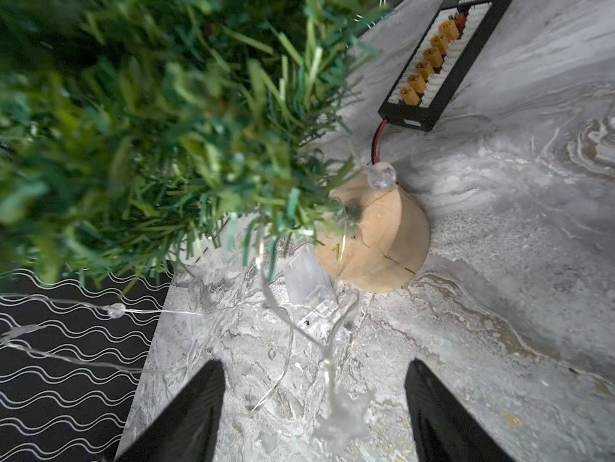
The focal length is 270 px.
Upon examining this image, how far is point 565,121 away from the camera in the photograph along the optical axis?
0.592ft

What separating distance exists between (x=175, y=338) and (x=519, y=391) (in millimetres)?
580

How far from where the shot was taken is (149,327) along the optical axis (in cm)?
70.6

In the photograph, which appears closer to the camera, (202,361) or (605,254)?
(605,254)

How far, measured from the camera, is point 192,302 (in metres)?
0.557

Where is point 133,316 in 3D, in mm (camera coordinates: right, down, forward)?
(-434, 200, 688)

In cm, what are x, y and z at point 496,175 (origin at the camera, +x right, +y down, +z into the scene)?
(15.2, -4.2, 20.3)

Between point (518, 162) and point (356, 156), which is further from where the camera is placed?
point (356, 156)

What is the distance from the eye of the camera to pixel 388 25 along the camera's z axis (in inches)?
15.13

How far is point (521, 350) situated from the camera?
159 mm

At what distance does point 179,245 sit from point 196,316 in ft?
1.434

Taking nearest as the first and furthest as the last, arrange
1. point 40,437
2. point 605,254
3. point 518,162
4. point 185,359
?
point 605,254 → point 518,162 → point 185,359 → point 40,437

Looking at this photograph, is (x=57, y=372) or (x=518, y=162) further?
(x=57, y=372)

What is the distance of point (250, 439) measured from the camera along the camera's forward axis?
30.4 centimetres

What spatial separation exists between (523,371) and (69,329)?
80.1 cm

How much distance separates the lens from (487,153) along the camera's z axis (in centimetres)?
21.4

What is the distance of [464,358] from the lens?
180 mm

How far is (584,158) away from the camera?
16.5cm

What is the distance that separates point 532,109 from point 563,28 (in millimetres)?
70

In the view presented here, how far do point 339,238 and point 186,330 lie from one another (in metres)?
0.438

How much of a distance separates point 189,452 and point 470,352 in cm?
17.8

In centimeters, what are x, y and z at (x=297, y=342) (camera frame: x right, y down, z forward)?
(-1.1, 11.8, 30.3)

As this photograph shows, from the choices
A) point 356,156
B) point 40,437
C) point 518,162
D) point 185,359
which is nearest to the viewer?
point 518,162
